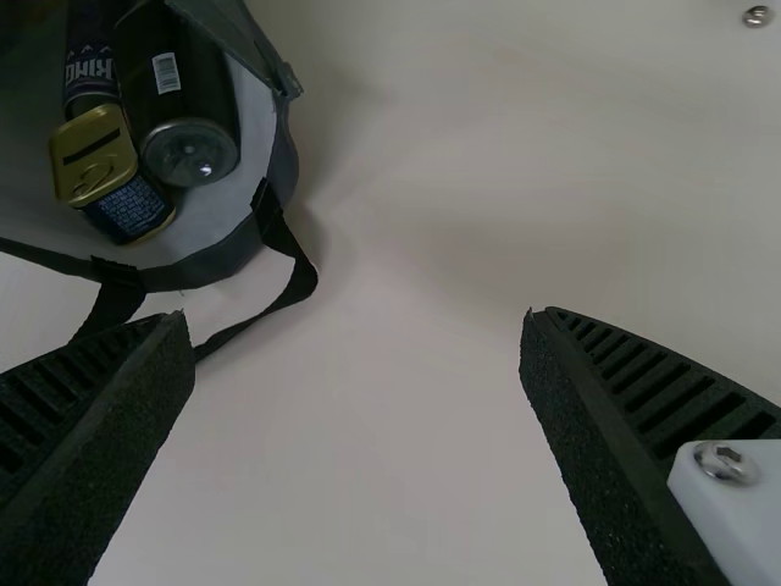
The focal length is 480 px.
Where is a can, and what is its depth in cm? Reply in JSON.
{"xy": [101, 182], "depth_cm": 30.1}
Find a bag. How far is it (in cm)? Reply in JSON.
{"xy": [228, 219], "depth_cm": 33.0}
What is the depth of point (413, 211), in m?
0.289
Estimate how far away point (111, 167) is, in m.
0.306
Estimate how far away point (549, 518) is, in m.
0.215
